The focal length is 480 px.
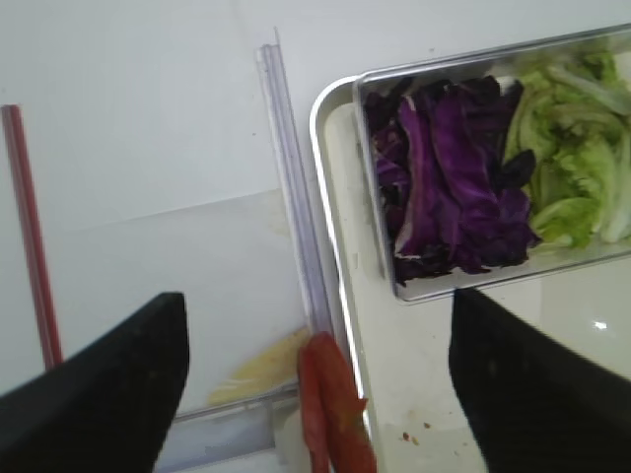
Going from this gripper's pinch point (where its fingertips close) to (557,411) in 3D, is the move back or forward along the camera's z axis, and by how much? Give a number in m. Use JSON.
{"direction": "back", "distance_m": 0.049}

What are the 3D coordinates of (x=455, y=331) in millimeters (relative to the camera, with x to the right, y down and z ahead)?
(33, 28, 115)

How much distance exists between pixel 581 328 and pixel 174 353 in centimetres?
30.5

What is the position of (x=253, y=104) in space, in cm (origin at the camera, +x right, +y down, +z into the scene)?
(-4.1, -7.1, 31.4)

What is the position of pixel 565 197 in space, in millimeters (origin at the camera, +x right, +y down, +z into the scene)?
(159, -10, 311)

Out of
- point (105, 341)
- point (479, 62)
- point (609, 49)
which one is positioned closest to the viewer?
point (105, 341)

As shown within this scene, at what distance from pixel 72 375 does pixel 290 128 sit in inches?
9.90

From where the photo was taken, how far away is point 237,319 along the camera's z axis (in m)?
0.312

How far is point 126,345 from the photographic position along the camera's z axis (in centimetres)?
9.0

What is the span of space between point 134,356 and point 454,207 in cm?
23.0

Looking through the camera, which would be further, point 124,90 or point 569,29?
point 569,29

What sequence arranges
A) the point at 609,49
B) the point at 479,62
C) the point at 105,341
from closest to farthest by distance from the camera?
the point at 105,341 < the point at 479,62 < the point at 609,49

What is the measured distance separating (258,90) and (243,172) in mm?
55

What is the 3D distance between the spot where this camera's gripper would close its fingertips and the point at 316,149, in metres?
0.186

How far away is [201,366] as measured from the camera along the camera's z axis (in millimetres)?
310

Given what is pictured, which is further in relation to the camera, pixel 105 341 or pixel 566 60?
pixel 566 60

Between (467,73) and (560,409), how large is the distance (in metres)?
0.269

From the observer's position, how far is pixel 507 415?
0.091m

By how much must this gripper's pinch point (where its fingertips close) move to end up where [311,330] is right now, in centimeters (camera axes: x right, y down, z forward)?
(-0.4, 4.8, 19.4)

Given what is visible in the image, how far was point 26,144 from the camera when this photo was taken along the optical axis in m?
0.304

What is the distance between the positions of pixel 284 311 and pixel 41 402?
0.247 meters

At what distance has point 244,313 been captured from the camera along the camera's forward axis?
0.312m

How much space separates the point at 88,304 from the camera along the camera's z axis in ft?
1.001

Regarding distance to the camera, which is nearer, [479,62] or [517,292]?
[479,62]

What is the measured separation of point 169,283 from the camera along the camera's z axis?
1.014 feet

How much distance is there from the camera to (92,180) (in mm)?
306

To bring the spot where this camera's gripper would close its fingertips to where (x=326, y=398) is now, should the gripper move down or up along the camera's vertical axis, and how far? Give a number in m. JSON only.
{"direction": "down", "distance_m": 0.077}
